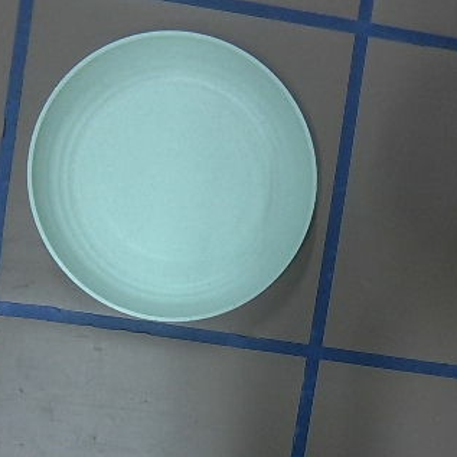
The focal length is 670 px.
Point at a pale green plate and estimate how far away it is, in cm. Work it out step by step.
Pixel: (173, 166)
Edge pixels: (172, 30), (172, 320)
Size in pixels = 320 − 30 = 290 px
Real size ≈ 20.0 cm
Depth = focal length × real size ÷ size in pixels = 670 × 20.0 ÷ 290 = 46.2 cm
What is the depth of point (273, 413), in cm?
50.1
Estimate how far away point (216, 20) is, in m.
0.483
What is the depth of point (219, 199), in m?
0.487
